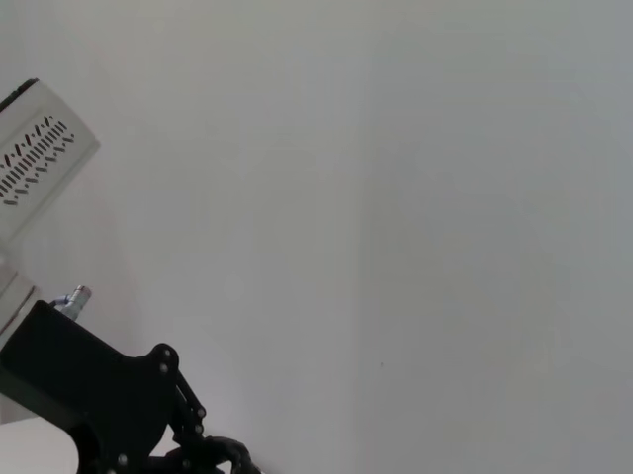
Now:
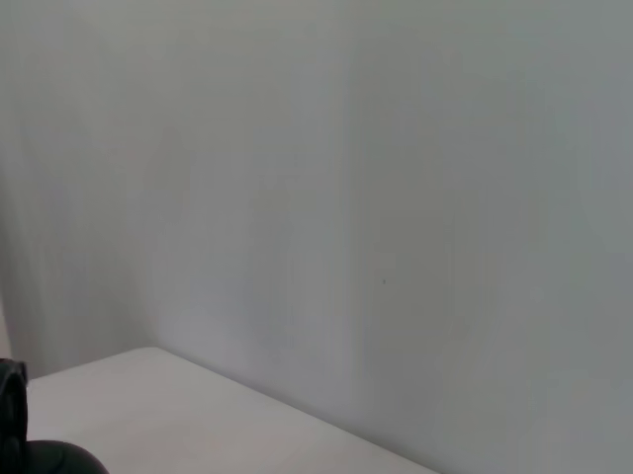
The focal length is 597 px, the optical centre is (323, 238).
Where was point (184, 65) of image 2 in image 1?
[208, 130]
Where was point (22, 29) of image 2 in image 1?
[52, 73]
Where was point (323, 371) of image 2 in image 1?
[316, 451]
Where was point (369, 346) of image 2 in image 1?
[365, 431]
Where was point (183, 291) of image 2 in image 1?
[181, 348]
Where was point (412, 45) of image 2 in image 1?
[433, 143]
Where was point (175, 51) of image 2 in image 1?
[200, 116]
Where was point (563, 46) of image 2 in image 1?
[582, 165]
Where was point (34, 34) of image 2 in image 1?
[64, 79]
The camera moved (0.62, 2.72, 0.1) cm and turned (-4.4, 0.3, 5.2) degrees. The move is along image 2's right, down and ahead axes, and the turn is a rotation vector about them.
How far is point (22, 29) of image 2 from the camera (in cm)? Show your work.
Same point in image 1: (52, 73)
Lens distortion: small
Without the rotation = (52, 73) rotated by (4.4, -0.3, -5.2) degrees = (26, 48)
Disparity in y = 48 − 29 = 19 px
Pixels from centre = 48 − 238 = -190 px
Depth = (focal length × move down − pixels from centre × move ahead) ÷ disparity = (597 × 2.72 − (-190) × 0.1) ÷ 19 = (1623.84 − (-19)) ÷ 19 = 1642.84 ÷ 19 = 86.5 cm
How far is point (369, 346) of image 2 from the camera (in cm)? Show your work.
Same point in image 1: (365, 431)
Lens distortion: small
Without the rotation = (365, 431) rotated by (4.4, -0.3, -5.2) degrees = (376, 377)
Disparity in y = 377 − 346 = 31 px
Pixels from centre = 377 − 238 = 139 px
Depth = (focal length × move down − pixels from centre × move ahead) ÷ disparity = (597 × 2.72 − 139 × 0.1) ÷ 31 = (1623.84 − 13.9) ÷ 31 = 1609.94 ÷ 31 = 51.9 cm
